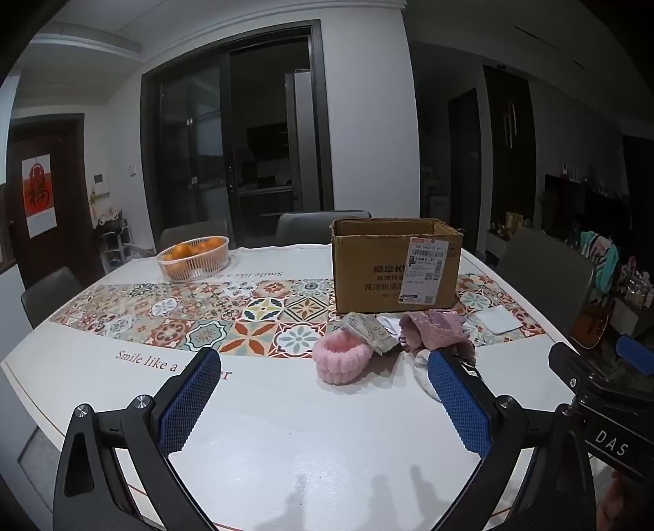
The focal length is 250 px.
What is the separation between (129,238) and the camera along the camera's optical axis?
178.2 cm

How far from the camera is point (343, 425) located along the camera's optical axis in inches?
10.07

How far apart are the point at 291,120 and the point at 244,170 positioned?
2.32 meters

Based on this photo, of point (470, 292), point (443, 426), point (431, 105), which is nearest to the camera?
point (443, 426)

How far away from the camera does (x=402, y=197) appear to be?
1573 mm

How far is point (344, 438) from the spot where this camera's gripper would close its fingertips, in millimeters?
181

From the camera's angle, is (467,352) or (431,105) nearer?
(467,352)

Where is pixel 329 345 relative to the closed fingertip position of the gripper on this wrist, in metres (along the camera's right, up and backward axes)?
(0.008, -0.056, -0.198)

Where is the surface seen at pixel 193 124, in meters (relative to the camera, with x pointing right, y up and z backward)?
(-1.031, 1.215, -1.521)

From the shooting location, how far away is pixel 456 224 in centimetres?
323.9

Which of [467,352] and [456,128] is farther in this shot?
[456,128]

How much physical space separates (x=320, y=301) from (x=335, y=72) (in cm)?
157.6

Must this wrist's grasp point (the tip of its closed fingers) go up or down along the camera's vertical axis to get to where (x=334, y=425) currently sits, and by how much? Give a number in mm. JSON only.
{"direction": "down", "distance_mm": 137}

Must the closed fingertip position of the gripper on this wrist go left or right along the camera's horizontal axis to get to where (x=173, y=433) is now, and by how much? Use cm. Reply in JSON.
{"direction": "left", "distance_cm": 4.9}

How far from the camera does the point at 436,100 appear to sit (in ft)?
9.33

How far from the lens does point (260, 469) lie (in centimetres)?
20.2

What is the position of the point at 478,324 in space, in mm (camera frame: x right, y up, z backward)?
(286, -86, -399)

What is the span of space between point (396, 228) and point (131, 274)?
37.59 inches

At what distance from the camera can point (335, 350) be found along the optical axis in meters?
0.33

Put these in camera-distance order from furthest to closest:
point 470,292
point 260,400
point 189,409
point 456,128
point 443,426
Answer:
point 456,128, point 470,292, point 260,400, point 443,426, point 189,409

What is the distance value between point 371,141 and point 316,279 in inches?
48.82

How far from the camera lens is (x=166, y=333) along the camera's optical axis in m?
0.43

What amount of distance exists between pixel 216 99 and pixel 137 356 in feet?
6.29

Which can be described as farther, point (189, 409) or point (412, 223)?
point (412, 223)

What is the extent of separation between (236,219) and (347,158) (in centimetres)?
93.8

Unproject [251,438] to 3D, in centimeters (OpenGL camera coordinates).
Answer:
(-8.4, -18.6, -23.9)

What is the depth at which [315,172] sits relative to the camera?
164.6cm
